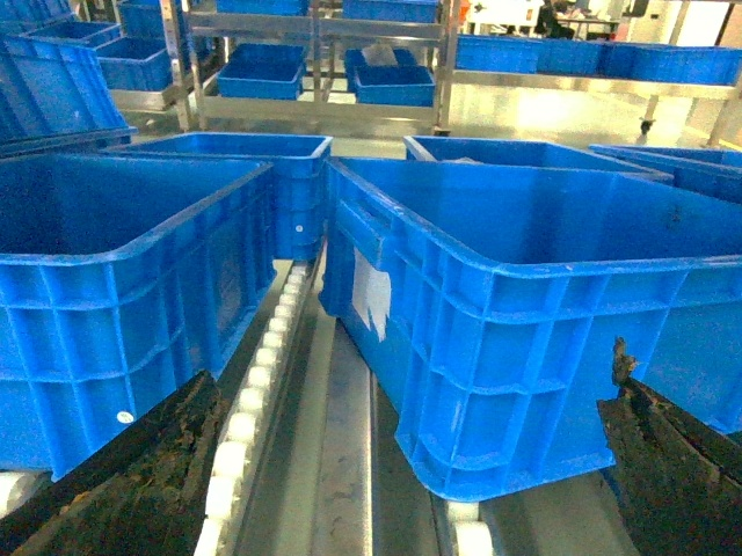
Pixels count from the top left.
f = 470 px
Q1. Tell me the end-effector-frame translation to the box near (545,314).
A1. 0.077 metres right; 0.066 metres down; 0.128 metres forward

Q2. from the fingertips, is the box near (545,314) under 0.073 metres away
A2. no

